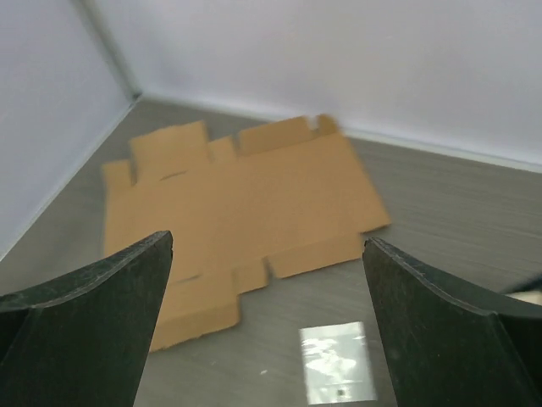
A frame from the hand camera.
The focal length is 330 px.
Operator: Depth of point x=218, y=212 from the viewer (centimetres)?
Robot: 66.2
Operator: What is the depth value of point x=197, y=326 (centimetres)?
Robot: 54.2
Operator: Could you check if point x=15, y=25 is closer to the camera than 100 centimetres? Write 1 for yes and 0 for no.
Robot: 1
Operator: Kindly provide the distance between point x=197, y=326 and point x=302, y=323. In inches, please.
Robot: 6.8
